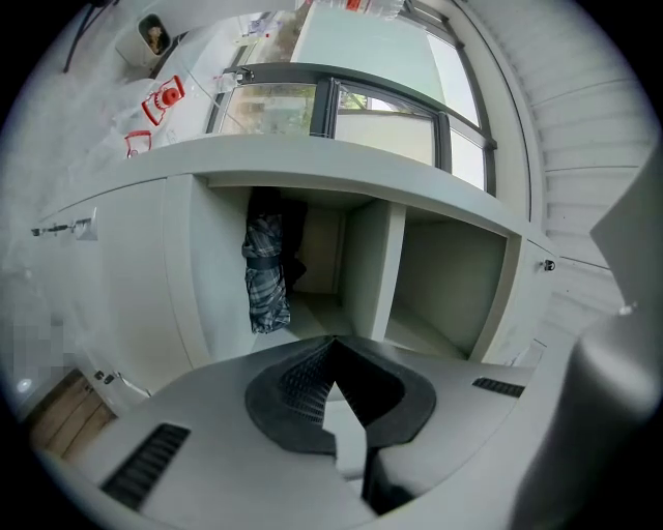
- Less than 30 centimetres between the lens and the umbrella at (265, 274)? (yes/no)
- Yes.
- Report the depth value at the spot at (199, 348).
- About 12.0 centimetres.
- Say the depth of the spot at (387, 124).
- About 83.8 centimetres.
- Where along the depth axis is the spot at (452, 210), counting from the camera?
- About 13.3 centimetres.
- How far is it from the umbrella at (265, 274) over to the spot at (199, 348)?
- About 13.9 centimetres.
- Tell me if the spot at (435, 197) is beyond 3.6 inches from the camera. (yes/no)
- Yes.
